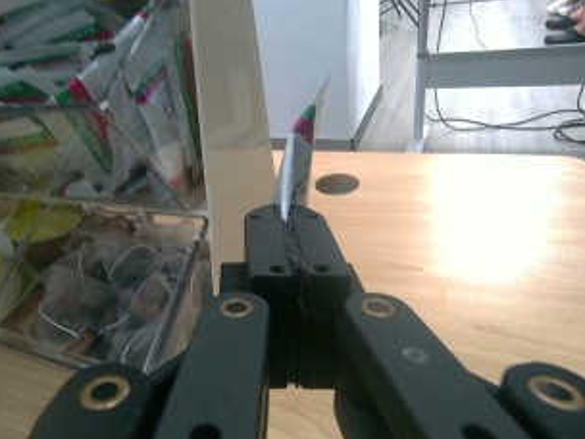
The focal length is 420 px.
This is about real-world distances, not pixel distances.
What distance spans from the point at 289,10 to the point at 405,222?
151.1cm

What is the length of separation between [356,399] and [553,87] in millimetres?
2675

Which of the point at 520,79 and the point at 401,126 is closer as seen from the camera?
the point at 520,79

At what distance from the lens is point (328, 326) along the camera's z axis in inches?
3.15

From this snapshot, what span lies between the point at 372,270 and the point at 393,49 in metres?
3.322

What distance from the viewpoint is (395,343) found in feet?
0.205

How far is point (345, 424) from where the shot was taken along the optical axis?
0.240 feet

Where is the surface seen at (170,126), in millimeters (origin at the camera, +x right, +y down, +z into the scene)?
(-58, -44, 192)

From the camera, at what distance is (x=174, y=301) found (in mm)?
206

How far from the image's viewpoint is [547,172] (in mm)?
463

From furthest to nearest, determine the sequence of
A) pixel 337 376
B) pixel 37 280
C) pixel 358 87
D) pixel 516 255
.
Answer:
pixel 358 87, pixel 516 255, pixel 37 280, pixel 337 376

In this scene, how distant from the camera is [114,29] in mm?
211

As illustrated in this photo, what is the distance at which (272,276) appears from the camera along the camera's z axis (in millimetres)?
79

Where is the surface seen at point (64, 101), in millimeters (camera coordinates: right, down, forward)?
(-96, -50, 167)

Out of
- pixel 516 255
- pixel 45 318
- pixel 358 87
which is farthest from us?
pixel 358 87

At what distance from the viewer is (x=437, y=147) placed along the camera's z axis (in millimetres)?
1904

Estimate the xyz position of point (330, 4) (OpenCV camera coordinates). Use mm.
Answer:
(142, -828, 1624)

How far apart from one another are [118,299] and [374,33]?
220.4 cm

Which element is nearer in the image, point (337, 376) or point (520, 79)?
point (337, 376)

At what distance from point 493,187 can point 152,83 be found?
378 mm

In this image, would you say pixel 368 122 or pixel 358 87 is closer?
pixel 358 87

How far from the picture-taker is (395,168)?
50.2cm

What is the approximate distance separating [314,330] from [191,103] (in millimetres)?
155
